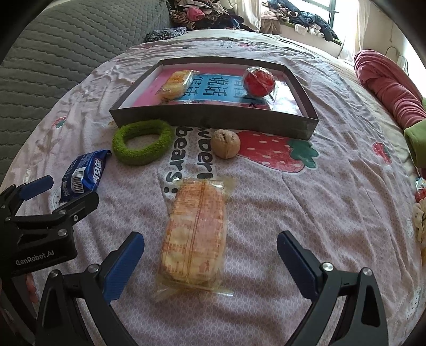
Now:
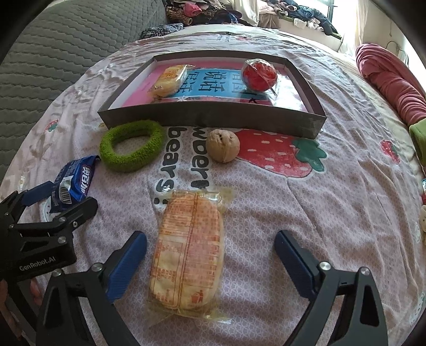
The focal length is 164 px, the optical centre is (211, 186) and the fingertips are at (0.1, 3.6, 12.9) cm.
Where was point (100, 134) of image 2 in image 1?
[110, 131]
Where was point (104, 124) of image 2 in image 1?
[114, 122]
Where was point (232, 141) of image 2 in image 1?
[234, 139]
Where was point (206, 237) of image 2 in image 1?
[212, 216]
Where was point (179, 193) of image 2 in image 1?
[189, 180]
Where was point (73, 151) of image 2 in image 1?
[83, 145]
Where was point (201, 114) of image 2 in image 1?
[205, 116]
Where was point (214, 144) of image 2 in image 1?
[218, 142]
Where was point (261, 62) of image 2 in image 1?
[261, 70]
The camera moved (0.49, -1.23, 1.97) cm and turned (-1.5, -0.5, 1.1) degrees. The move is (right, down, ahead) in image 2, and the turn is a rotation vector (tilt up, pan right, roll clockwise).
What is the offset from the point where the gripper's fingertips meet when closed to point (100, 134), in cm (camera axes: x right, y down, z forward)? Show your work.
In image 1: (110, 131)
Lens distortion: too large to triangulate
Depth by eye ≈ 19.2 cm
Right of the camera ≈ -16.4 cm
Down from the camera ≈ -7.6 cm
From the fingertips = (right, down, depth) − fingertips = (-16.4, -7.6, 19.2) − (0.1, 3.6, 12.9) = (-16.5, -11.2, 6.3) cm
Between the fingers? no
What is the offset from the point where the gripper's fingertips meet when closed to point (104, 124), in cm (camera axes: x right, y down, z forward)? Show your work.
In image 1: (114, 122)
Lens distortion: too large to triangulate
Depth by eye ≈ 19.0 cm
Right of the camera ≈ -15.7 cm
Down from the camera ≈ -9.1 cm
From the fingertips = (right, down, depth) − fingertips = (-15.7, -9.1, 19.0) − (0.1, 3.6, 12.9) = (-15.8, -12.7, 6.1) cm
Between the fingers? no
